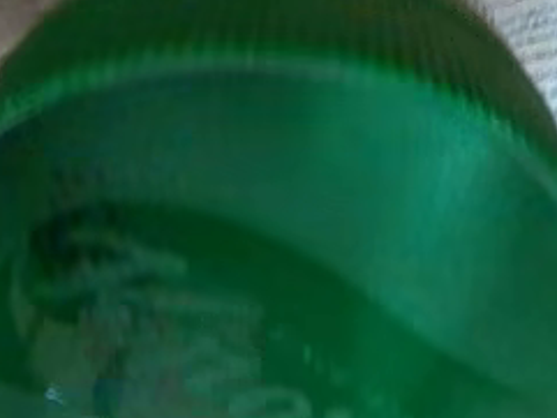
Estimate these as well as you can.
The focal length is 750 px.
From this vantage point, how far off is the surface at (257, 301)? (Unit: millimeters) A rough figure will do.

62 mm

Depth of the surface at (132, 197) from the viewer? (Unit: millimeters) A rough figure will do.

56 mm

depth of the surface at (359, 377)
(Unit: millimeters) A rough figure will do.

66 mm

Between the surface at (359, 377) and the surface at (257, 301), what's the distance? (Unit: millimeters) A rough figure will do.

12 mm

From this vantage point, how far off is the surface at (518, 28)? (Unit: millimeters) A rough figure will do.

132 mm

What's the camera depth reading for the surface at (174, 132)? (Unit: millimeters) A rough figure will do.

53 mm

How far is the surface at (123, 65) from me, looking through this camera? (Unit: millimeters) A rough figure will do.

49 mm

